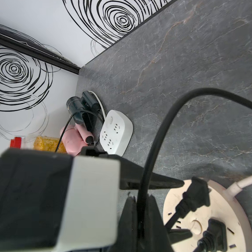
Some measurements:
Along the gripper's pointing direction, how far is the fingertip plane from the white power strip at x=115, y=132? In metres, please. 0.249
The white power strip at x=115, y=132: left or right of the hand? left
